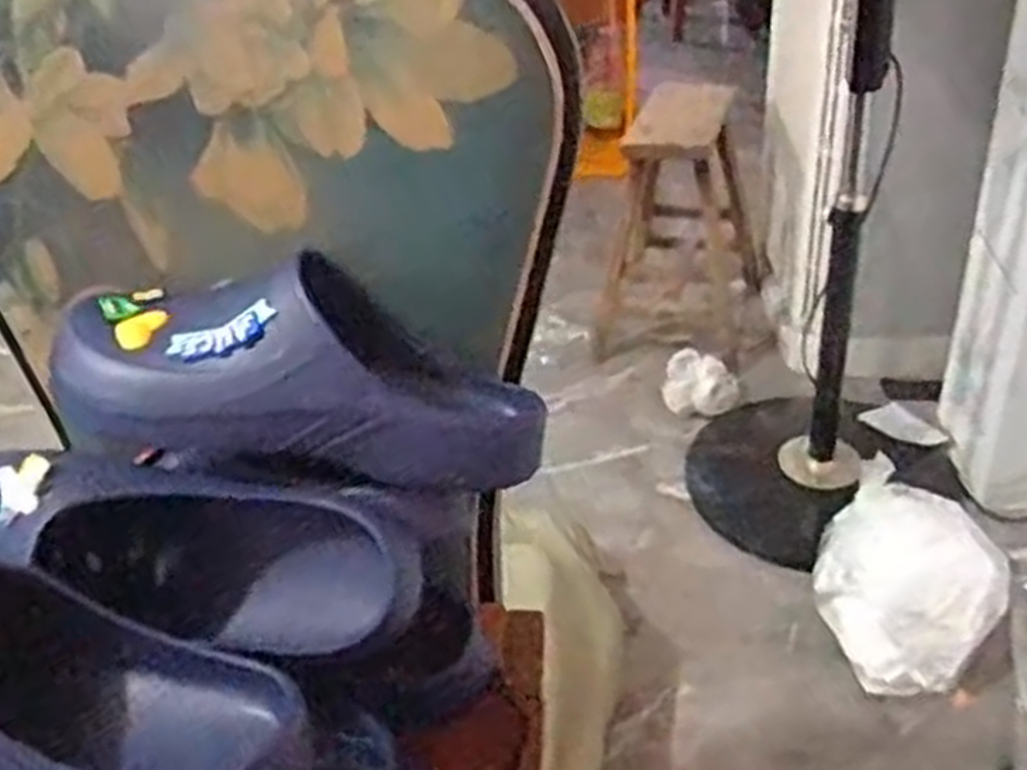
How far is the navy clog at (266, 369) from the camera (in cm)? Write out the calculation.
Edge pixels: (52, 340), (543, 400)
True size ≈ 29.0 cm
Size in pixels = √((543 - 52)² + (400 - 340)²) = 495 px
Focal length ≈ 1050 px
Depth = focal length × true size / size in pixels = 1050 × 29.0 / 495 = 61.5 cm
